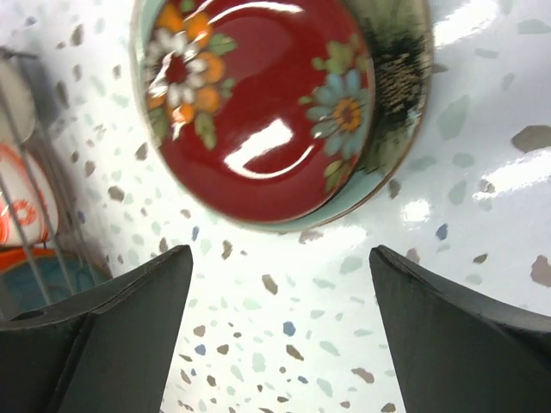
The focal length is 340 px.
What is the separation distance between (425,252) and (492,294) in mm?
48

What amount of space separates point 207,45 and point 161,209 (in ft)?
0.508

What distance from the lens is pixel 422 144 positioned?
0.200 m

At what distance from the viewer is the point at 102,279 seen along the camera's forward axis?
0.363 metres

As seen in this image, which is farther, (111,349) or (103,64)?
(103,64)

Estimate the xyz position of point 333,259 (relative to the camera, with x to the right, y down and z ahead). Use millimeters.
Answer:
(38, 36, 253)

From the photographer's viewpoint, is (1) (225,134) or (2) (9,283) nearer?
(1) (225,134)

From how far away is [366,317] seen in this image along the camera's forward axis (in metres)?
0.260

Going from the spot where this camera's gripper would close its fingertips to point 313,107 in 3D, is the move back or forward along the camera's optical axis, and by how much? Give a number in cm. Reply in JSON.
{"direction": "forward", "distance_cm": 5.2}

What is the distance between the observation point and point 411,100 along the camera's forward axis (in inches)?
6.90

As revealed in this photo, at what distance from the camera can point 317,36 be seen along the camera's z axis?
185 millimetres

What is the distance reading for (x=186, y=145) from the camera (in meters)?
0.242

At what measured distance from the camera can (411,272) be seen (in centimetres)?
10.8

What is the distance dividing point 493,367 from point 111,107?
0.320 meters

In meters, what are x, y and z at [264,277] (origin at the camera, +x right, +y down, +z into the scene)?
(-0.015, 0.056, 0.288)

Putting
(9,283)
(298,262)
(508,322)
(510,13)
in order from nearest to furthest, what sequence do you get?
(508,322), (510,13), (298,262), (9,283)

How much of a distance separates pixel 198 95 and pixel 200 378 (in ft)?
1.010

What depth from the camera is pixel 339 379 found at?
293 mm

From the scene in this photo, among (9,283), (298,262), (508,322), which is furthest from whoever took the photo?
(9,283)

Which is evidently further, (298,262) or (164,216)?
(164,216)

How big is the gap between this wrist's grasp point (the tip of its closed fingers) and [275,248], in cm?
12.3

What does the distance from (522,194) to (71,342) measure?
0.218 metres

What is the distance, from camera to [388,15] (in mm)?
171

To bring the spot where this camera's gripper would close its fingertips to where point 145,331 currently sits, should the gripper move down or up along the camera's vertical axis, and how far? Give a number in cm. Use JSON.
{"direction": "down", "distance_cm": 1.8}

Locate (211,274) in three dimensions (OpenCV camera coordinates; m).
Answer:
(-0.066, 0.058, 0.313)

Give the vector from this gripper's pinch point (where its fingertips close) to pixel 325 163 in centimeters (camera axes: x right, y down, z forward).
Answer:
(2.7, -4.7, 5.8)

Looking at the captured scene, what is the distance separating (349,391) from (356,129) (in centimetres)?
23.0
